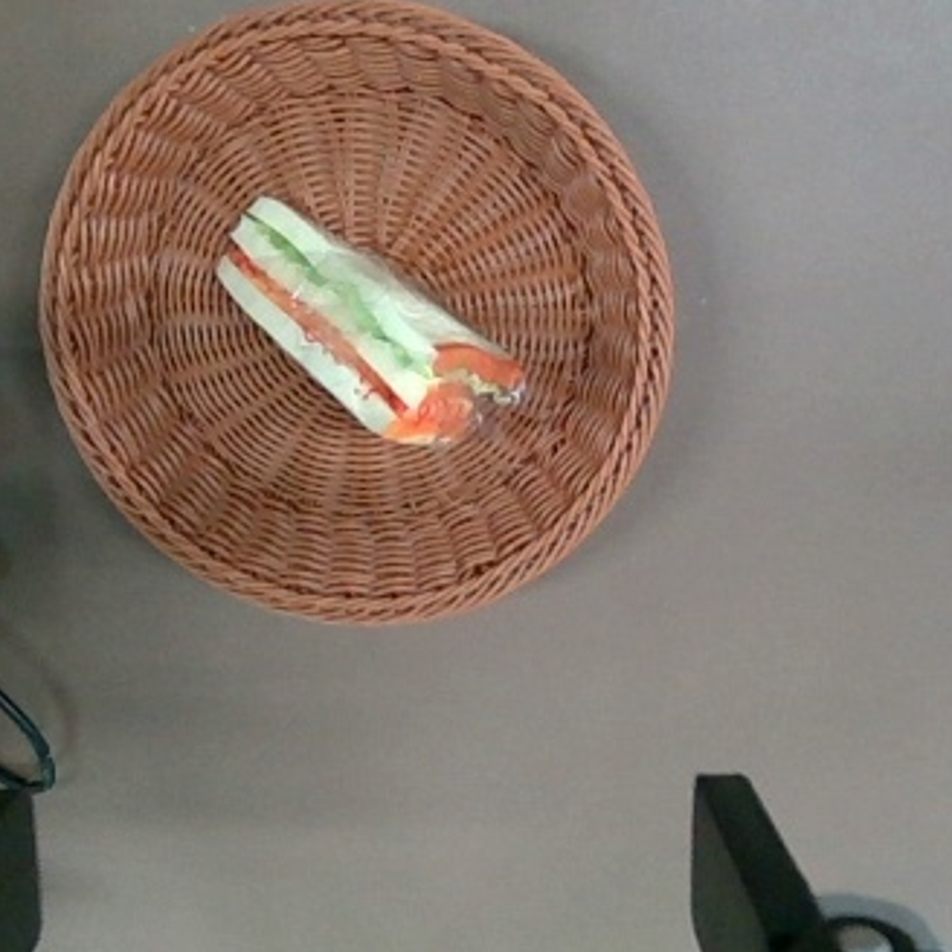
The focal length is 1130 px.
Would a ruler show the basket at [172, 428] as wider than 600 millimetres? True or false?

False.

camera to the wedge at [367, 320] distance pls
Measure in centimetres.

47.4 centimetres.

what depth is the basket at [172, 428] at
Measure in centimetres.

56.9 centimetres.

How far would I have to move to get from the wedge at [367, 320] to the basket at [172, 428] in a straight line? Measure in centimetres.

15.4 centimetres.

